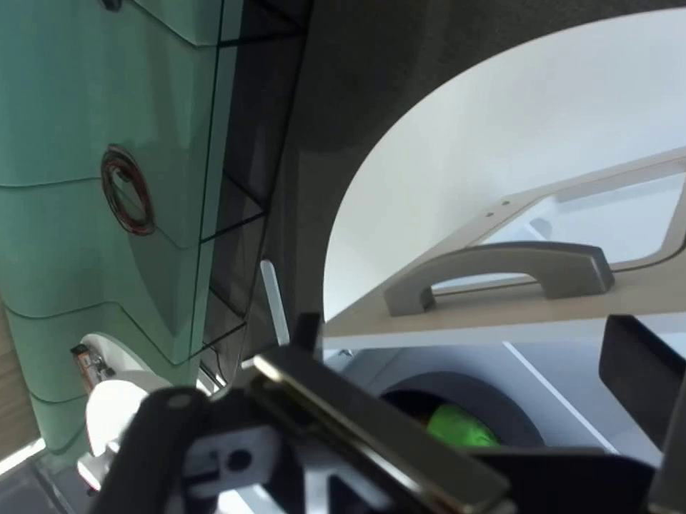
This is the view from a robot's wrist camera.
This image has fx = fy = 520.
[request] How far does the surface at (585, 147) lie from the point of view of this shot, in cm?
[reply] 51 centimeters
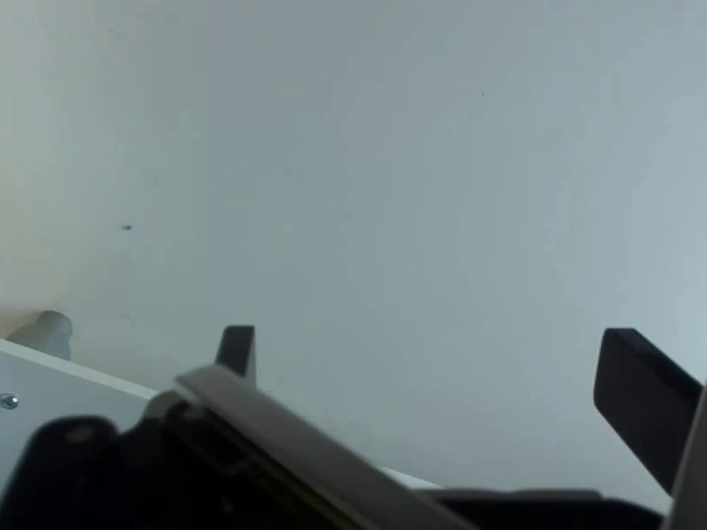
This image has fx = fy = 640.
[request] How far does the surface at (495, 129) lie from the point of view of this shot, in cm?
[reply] 36 centimeters
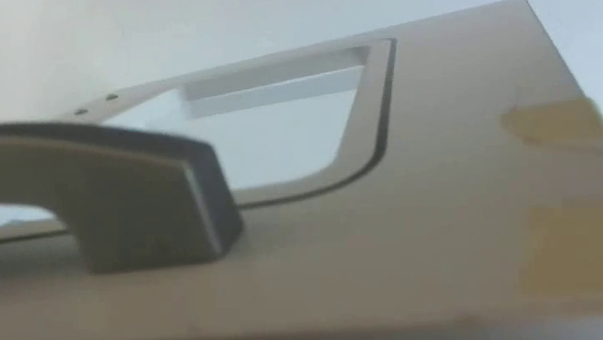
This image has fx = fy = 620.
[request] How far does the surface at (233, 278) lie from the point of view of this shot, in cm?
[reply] 9 centimeters
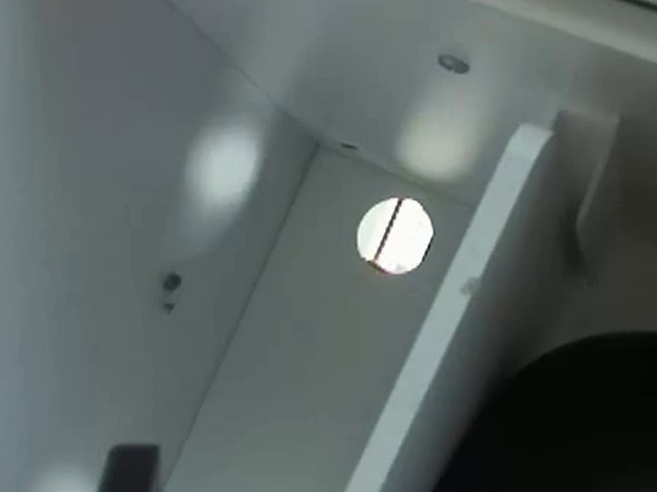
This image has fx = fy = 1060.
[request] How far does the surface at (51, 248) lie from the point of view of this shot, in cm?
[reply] 33 centimeters
